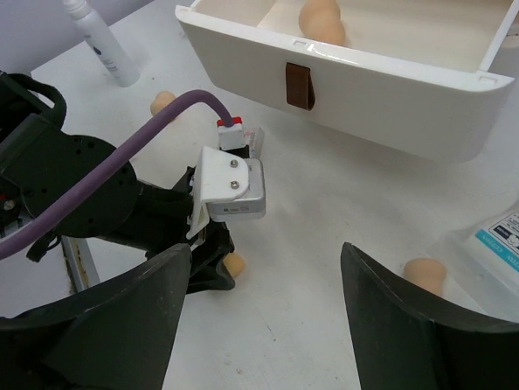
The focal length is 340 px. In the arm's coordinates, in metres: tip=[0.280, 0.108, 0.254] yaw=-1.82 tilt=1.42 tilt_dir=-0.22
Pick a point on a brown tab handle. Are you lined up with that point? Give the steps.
Brown tab handle: pixel (300, 89)
Spot straight below the gripper: (315, 347)
Offset right in the picture ≈ 0.014 m, ignoring height (the point only appears left of the landing spot because of the viewpoint)
Offset up in the picture ≈ 0.153 m
Picture right, in the arm's axes = (cos(yaw), sin(yaw)) = (cos(-1.82), sin(-1.82)) = (-0.247, -0.969)
Picture up, in the arm's axes = (-sin(yaw), cos(yaw)) = (0.969, -0.247)
Move = offset right · picture right + offset up · picture up = 0.014 · (-0.247, -0.969) + 0.153 · (0.969, -0.247) = (0.145, -0.051) m
Goal = tip + move = (0.280, 0.108) + (0.145, -0.051) = (0.425, 0.057) m
Distance to move = √(0.145² + (-0.051)²) = 0.154 m
Lined up (within 0.02 m)? 0.154 ≥ 0.02, so no
